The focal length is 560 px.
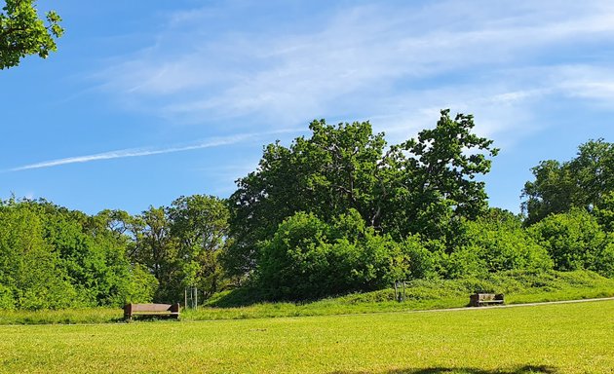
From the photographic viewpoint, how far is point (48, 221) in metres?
50.2

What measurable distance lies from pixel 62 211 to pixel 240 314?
50.3 metres

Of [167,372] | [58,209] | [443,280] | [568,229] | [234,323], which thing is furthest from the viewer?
[58,209]

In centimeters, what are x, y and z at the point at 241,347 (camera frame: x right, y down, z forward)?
(-145, 353, 1241)

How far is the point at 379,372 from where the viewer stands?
870 centimetres

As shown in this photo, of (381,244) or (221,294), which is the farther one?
(221,294)

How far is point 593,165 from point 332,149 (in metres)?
47.1

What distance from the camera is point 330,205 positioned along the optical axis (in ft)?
171

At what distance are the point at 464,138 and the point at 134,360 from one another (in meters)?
41.0

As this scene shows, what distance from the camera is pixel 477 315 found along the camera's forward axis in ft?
69.1

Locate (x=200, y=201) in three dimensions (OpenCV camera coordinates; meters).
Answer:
(-13.82, 1.83, 73.06)

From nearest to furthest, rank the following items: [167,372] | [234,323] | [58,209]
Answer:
[167,372], [234,323], [58,209]

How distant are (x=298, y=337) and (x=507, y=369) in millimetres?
6635

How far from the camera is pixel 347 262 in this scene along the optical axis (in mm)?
40594

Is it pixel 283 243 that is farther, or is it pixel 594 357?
pixel 283 243

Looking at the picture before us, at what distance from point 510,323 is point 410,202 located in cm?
3180

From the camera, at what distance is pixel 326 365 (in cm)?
953

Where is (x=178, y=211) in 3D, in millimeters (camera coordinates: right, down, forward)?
(-16662, 3231, 73375)

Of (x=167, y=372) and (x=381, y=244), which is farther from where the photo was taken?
(x=381, y=244)

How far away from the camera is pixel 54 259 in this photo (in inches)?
1858

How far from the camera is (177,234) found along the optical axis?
71.9 meters

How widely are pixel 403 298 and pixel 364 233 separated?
37.9 ft

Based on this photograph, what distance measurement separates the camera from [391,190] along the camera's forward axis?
4916 cm
